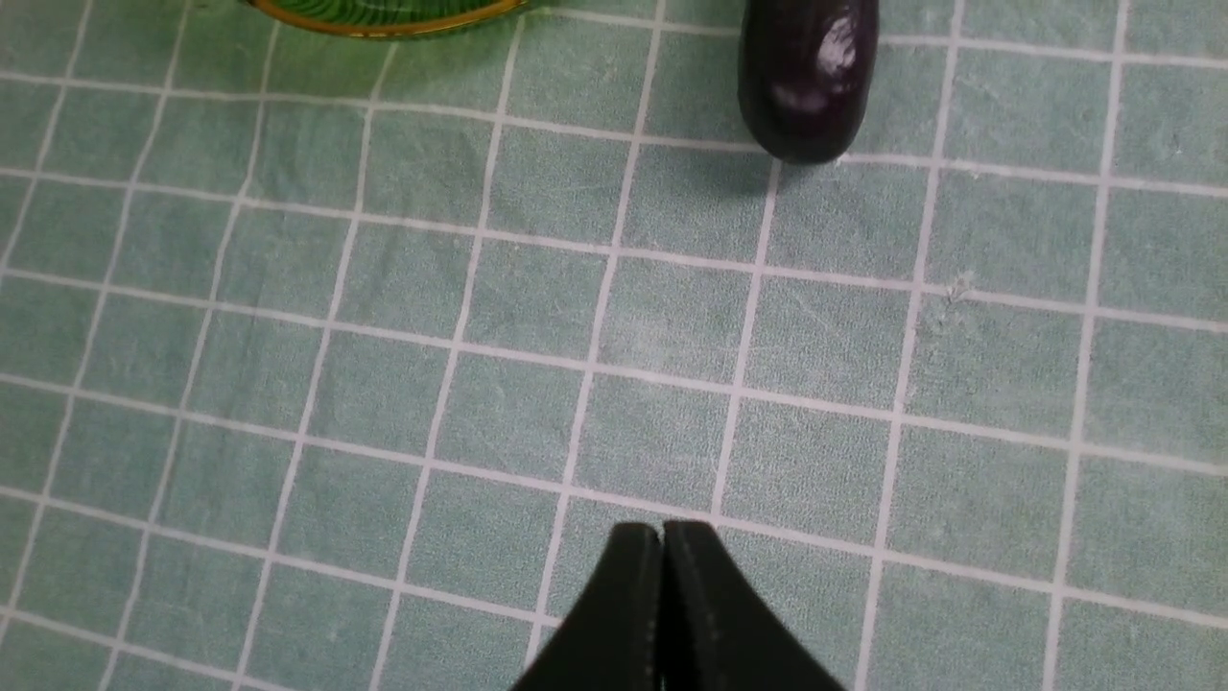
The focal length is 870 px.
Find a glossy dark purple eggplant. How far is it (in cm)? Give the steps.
Position in the image: (806, 77)
Opposite edges: (738, 82), (871, 82)
Size in pixels = 871 − 738 = 133 px
Real size ≈ 3.9 cm
Distance = focal length × real size / size in pixels = 870 × 3.9 / 133 = 25.5 cm
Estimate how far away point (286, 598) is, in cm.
28.8
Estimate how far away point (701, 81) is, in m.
0.29
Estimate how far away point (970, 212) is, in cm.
26.6
